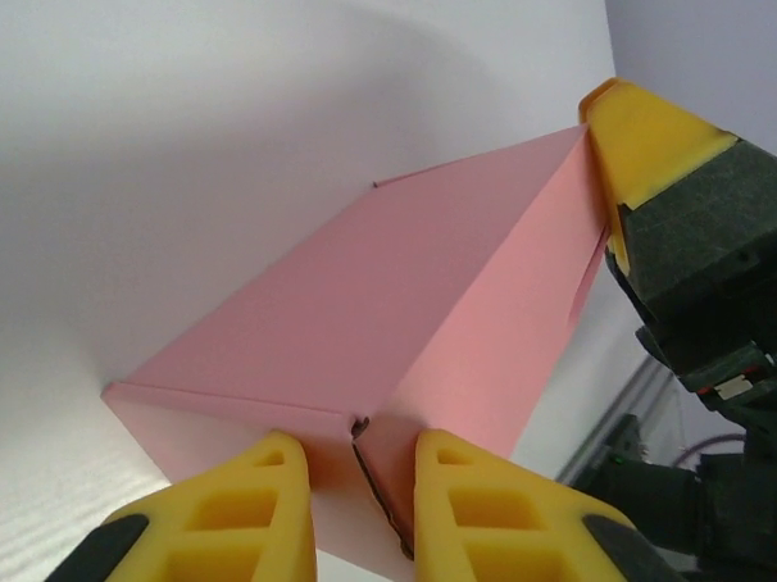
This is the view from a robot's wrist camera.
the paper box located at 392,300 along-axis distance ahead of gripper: 3.0 cm.
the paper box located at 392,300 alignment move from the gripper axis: 0.4 cm right, then 1.7 cm up.
